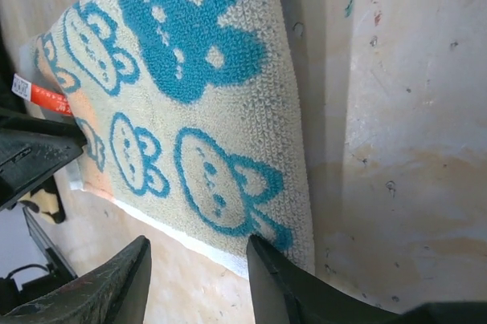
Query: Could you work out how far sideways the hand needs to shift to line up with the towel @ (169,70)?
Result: 1.3 centimetres to the left
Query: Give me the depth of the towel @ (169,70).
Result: 13.9 centimetres
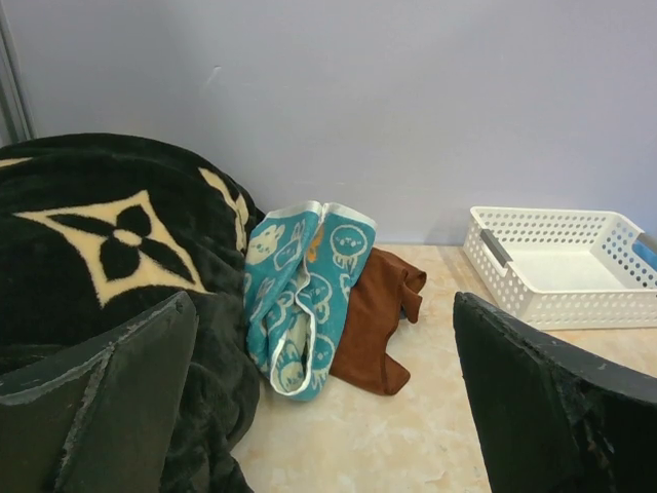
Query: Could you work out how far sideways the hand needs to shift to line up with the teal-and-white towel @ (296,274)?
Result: 3.3 centimetres to the left
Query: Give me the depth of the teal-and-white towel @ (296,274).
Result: 52.8 centimetres
